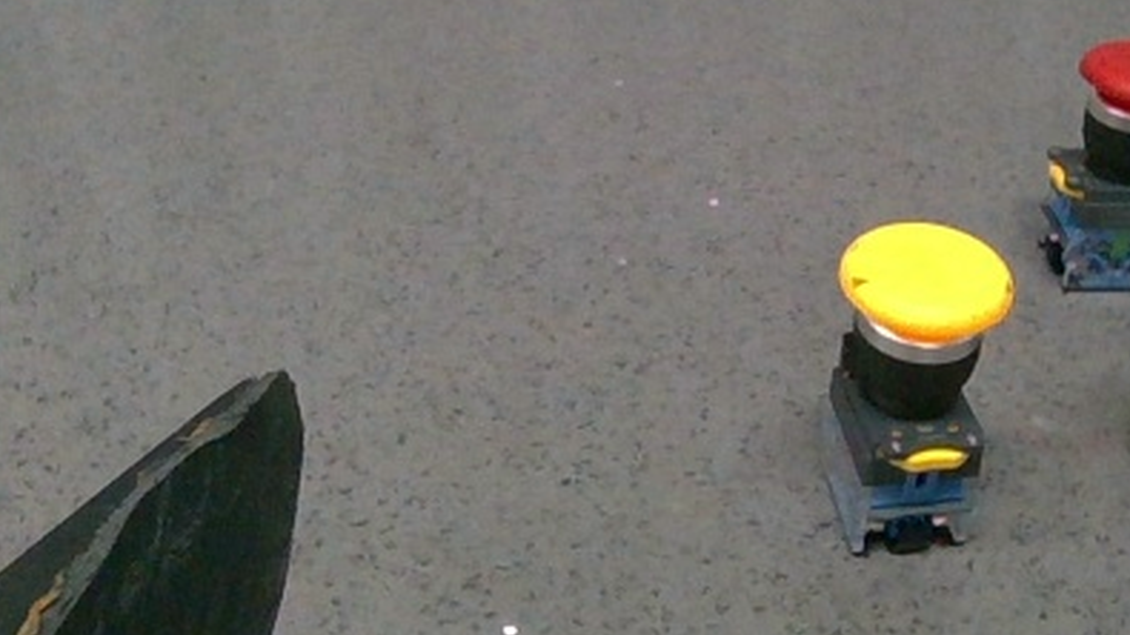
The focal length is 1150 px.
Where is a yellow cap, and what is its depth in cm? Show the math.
Pixel: (925, 284)
Edges: (842, 284), (1011, 284)
Size in pixels = 1011 − 842 = 169 px
Real size ≈ 3.7 cm
Depth = focal length × real size / size in pixels = 1150 × 3.7 / 169 = 25.2 cm
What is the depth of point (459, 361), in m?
0.341
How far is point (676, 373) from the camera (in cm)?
33.7
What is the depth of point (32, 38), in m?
0.547
